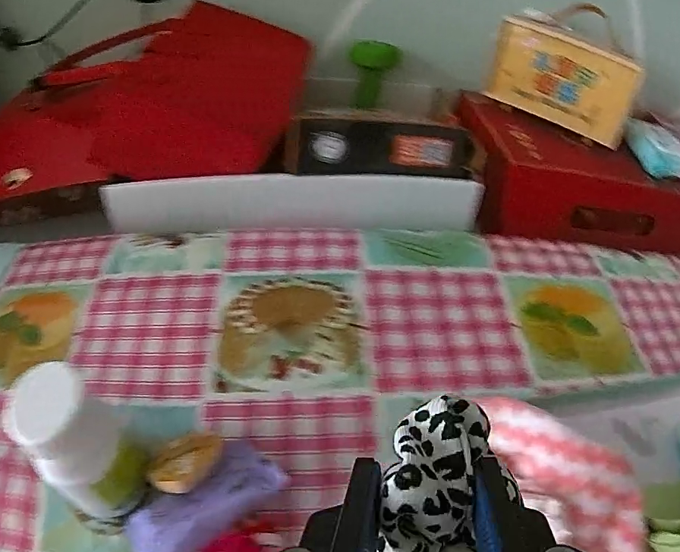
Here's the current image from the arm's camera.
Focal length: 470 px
**Work out how far the point at (118, 445) is from the camera's viewpoint. [inches] A rough figure will do.**
9 inches

**I'm trying to figure out if the point at (549, 141) or the point at (664, 414) is closer to the camera. Which?**
the point at (664, 414)

**Tell me the distance between the camera and the point at (678, 51). [inches] A rough figure will do.**
24 inches

**the depth at the point at (313, 23)? [inches] A rough figure will do.**
25 inches

